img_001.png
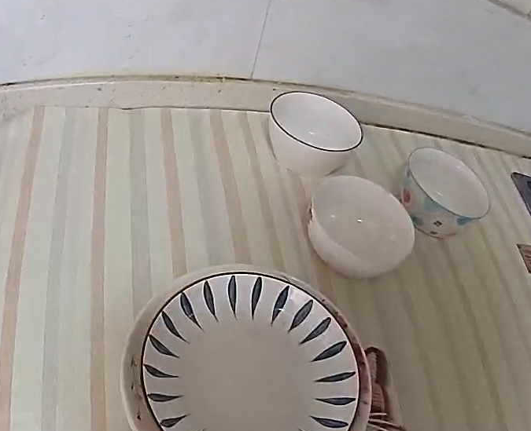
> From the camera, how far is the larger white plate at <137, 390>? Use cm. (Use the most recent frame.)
31.7
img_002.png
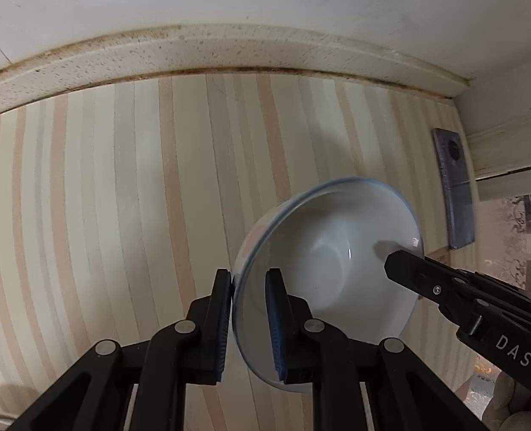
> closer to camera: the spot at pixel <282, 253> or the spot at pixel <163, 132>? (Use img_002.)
spot at pixel <282, 253>
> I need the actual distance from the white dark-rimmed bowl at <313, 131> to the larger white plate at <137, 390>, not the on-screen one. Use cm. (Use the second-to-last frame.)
41.1
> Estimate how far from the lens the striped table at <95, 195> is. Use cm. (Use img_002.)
16.3
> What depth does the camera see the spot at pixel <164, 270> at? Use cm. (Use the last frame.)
17.6
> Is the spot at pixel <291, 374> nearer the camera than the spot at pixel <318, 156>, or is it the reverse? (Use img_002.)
spot at pixel <291, 374>
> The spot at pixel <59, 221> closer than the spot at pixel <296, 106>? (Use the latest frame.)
yes
